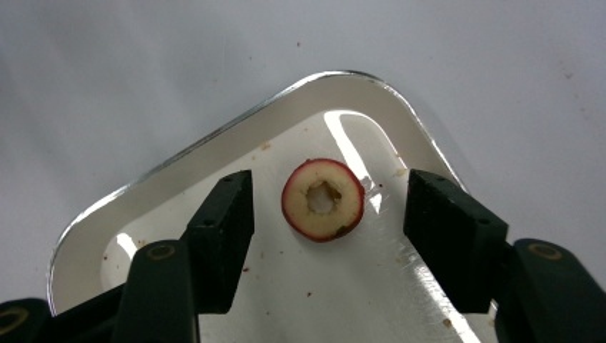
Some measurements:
1. Is the red cored fruit at [322, 193] narrow enough to go between the gripper's fingers at their full opening of 5 centimetres? True or false?
true
2. As seen in the frame, should the red cored fruit at [322, 193] be carried up or down to reach the tray at [348, 289]?
down
